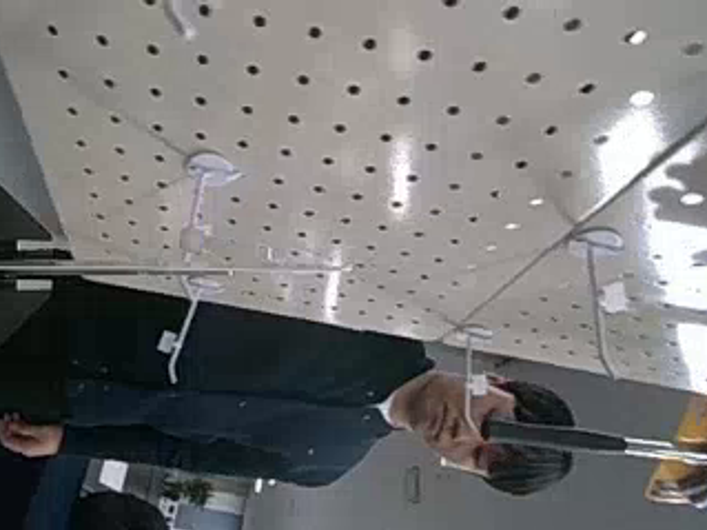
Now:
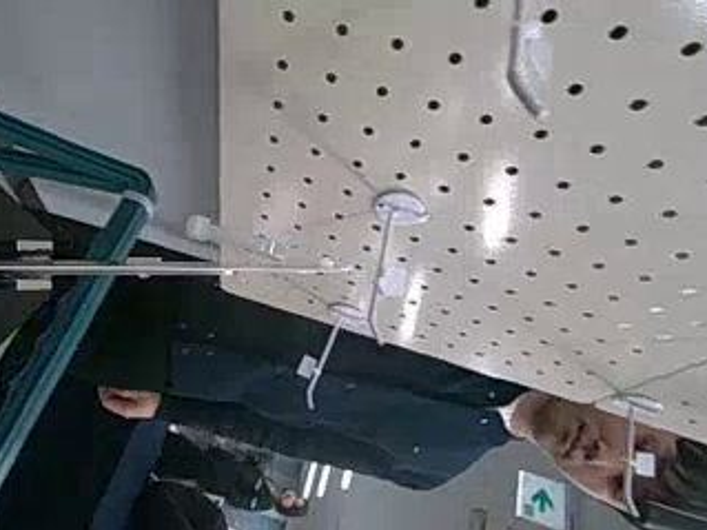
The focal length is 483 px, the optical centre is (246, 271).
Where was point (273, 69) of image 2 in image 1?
[45, 36]
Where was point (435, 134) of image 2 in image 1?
[214, 89]
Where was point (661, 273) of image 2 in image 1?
[446, 205]
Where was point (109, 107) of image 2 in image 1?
out of view
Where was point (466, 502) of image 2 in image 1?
[400, 463]
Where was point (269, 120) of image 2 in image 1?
[60, 91]
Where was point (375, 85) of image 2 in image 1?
[144, 44]
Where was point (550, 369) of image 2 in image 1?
[396, 312]
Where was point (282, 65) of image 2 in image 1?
[52, 31]
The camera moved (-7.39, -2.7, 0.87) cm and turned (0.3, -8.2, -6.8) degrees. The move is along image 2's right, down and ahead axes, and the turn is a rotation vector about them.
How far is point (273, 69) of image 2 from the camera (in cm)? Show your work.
Match in image 1: (45, 36)
Lens distortion: small
Corrected for the turn = (45, 36) rotated by (-0.3, 8.2, 6.8) degrees = (149, 32)
Parallax in x = 149 - 273 = -124 px
Pixels from centre = 149 - 246 = -97 px
Depth = (focal length · move right - pixels from centre · move ahead) / parallax = (483 · (-7.39) - (-97) · 0.87) / (-124) = (-3569.37 - (-84.39)) / (-124) = -3484.98 / (-124) = 28.1 cm
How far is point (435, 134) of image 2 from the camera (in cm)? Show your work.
Match in image 1: (214, 89)
Lens distortion: small
Corrected for the turn = (214, 89) rotated by (-0.3, 8.2, 6.8) degrees = (305, 93)
Parallax in x = 305 - 435 = -130 px
Pixels from centre = 305 - 246 = 59 px
Depth = (focal length · move right - pixels from centre · move ahead) / parallax = (483 · (-7.39) - 59 · 0.87) / (-130) = (-3569.37 - 51.33) / (-130) = -3620.7 / (-130) = 27.9 cm
